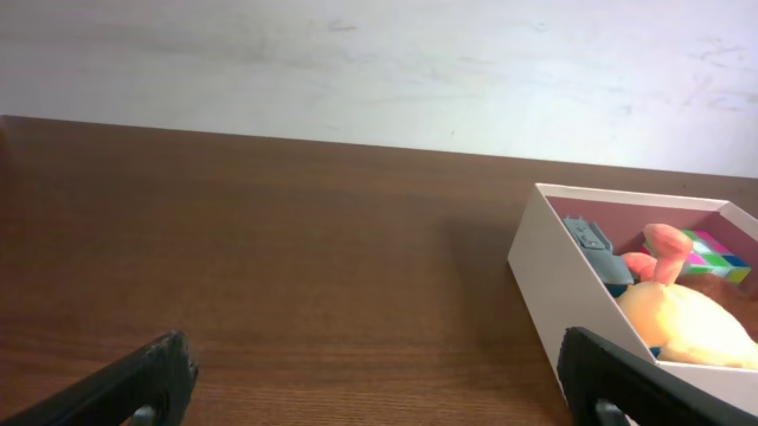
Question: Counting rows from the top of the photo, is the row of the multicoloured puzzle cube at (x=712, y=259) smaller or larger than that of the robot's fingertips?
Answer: Smaller.

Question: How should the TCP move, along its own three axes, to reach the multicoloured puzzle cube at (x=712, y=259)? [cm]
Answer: Right by 29.7 centimeters, then down by 11.4 centimeters, then forward by 21.7 centimeters.

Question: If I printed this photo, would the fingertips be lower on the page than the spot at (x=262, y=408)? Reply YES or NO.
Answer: NO.

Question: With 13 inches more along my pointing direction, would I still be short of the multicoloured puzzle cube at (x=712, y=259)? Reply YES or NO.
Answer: NO.

